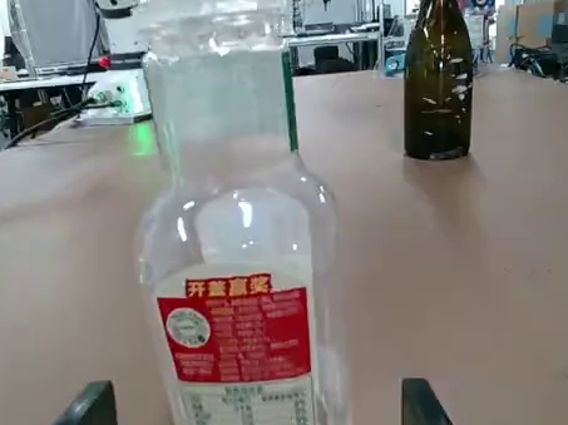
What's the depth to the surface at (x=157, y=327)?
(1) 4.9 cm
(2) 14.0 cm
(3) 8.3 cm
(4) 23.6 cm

2

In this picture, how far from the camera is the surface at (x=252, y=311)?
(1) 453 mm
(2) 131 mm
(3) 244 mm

2

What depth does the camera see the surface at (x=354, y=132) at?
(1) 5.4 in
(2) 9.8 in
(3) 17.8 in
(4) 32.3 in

4

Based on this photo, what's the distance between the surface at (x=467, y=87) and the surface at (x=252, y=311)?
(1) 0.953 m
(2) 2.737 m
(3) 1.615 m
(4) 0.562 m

4

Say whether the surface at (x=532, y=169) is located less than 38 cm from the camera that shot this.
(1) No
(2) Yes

1

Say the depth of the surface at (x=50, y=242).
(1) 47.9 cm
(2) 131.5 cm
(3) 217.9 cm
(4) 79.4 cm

1

